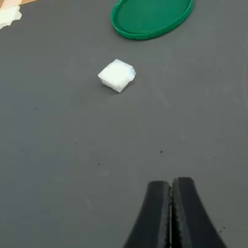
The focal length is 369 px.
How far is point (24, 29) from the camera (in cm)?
42.8
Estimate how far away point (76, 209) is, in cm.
26.0
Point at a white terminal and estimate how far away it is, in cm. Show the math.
Position in the image: (116, 75)
Endpoints: (107, 85), (128, 64)
Span in pixels = √((128 − 107)² + (85 − 64)²) = 30 px
Actual span ≈ 2.6 cm
Distance from the camera = focal length × actual span ÷ span in pixels = 369 × 2.6 ÷ 30 = 32.0 cm
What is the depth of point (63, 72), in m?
0.36
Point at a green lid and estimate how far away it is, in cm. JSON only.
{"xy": [152, 8], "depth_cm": 37.6}
